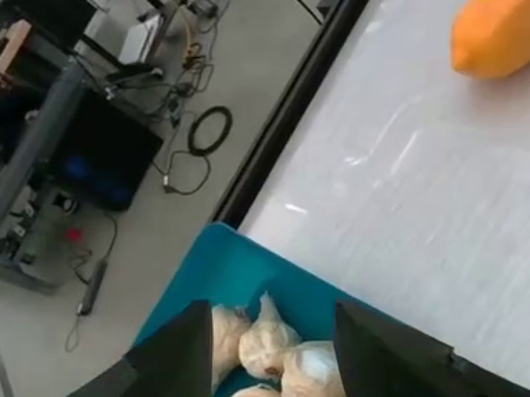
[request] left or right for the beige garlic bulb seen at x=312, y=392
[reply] right
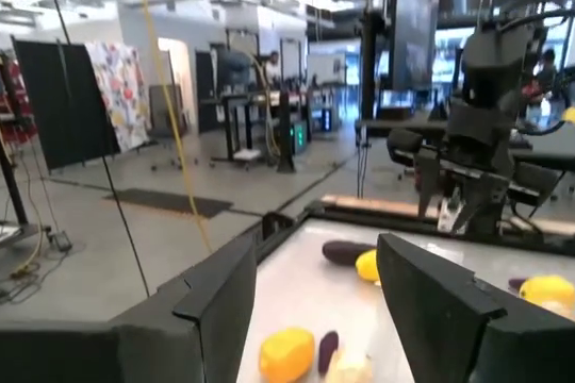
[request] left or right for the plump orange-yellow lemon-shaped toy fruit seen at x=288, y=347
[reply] left
